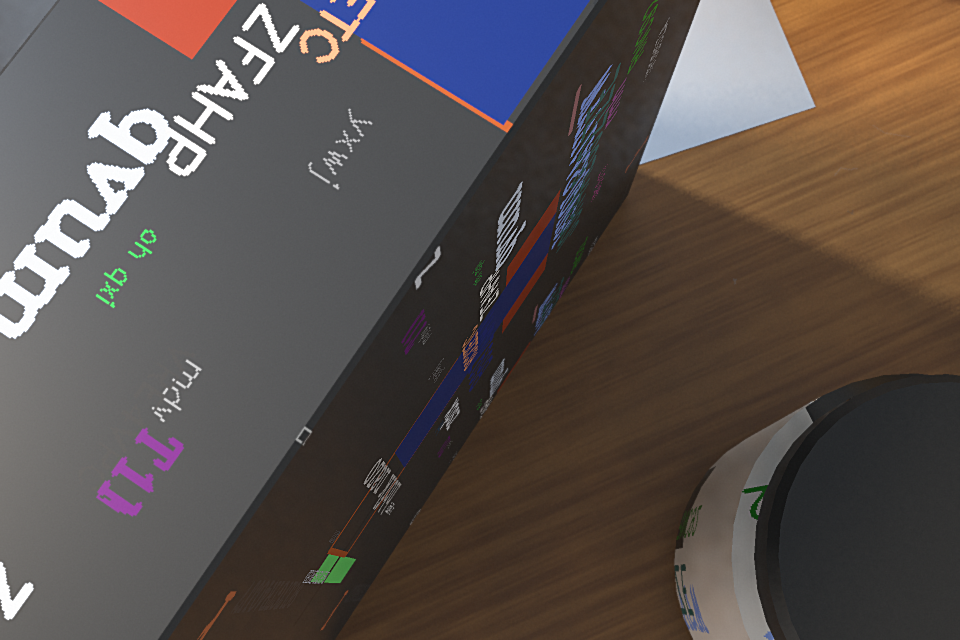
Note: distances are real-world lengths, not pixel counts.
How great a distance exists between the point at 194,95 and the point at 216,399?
38 mm

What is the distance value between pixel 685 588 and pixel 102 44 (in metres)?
0.223

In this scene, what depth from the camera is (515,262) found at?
0.722 feet

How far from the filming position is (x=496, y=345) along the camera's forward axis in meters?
0.274

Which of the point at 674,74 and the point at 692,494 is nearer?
the point at 692,494

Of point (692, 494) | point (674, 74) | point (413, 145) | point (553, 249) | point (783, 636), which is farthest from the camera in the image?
point (674, 74)

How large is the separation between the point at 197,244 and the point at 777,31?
27.6 cm

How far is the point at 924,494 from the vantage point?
9.57 inches

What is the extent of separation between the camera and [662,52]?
0.779 feet

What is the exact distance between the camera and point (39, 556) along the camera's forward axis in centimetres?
13.8

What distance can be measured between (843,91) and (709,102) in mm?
42

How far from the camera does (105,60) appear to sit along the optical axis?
151 mm

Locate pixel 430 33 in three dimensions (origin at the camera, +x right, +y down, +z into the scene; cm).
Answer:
(-0.6, -3.6, 15.2)

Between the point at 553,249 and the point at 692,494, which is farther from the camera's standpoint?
the point at 692,494

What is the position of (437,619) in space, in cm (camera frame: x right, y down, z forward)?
(-1.2, 8.4, 34.0)

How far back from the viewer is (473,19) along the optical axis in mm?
152

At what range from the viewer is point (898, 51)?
37.7 centimetres

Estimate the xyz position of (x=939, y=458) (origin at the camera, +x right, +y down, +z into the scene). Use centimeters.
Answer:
(9.3, 2.8, 24.5)

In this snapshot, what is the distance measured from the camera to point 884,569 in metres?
0.240

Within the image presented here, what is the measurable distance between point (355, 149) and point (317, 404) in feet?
0.104

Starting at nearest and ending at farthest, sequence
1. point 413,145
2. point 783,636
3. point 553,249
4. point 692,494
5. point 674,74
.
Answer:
1. point 413,145
2. point 783,636
3. point 553,249
4. point 692,494
5. point 674,74

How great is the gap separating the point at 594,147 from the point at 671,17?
0.027 m
